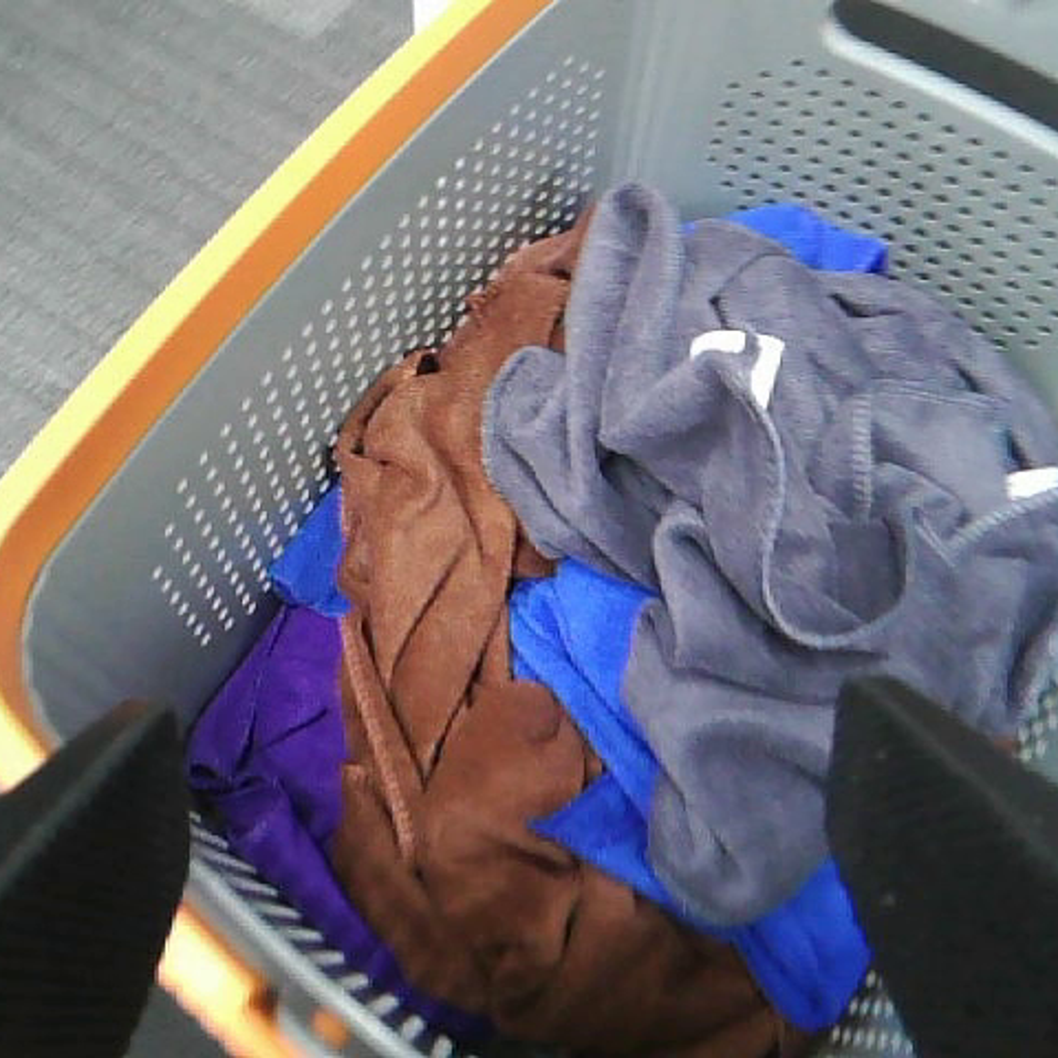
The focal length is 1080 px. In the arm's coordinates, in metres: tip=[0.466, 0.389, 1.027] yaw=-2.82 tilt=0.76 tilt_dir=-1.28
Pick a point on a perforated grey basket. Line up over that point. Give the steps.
Perforated grey basket: at (459, 245)
Where the gripper would land: (451, 877)
Error right in the image ≈ -0.004 m
Error up in the image ≈ 0.219 m
Image right, in the arm's axes = (cos(yaw), sin(yaw)) = (cos(-2.82), sin(-2.82)) = (-0.949, -0.316)
Image up, in the arm's axes = (-sin(yaw), cos(yaw)) = (0.316, -0.949)
Move = error right * image right + error up * image up = -0.004 * (-0.949, -0.316) + 0.219 * (0.316, -0.949) = (0.073, -0.207) m
New position = tip + move = (0.466, 0.389) + (0.073, -0.207) = (0.539, 0.182) m
Length of the move = sqrt(0.073^2 + (-0.207)^2) = 0.219 m
Lined up before the move (within 0.02 m)? 0.219 >= 0.02, so no
